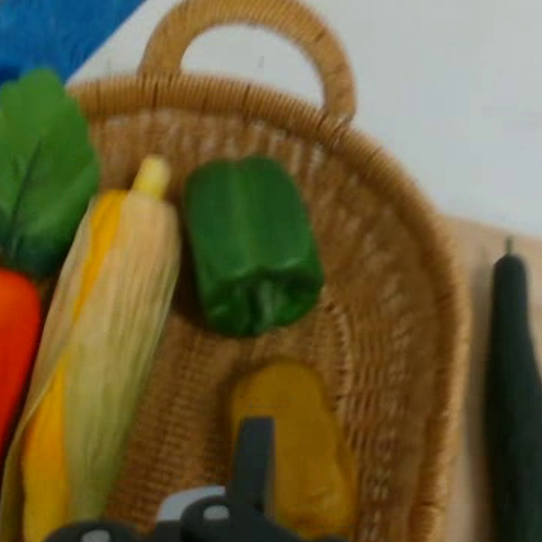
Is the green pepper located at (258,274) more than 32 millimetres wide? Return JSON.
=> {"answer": true}
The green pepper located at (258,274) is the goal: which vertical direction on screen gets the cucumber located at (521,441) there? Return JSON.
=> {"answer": "up"}
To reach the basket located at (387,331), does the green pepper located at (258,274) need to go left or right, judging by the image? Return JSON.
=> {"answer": "right"}
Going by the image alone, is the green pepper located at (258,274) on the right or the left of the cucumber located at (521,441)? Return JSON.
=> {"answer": "left"}
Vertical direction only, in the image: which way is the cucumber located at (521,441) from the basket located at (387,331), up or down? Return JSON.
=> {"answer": "down"}
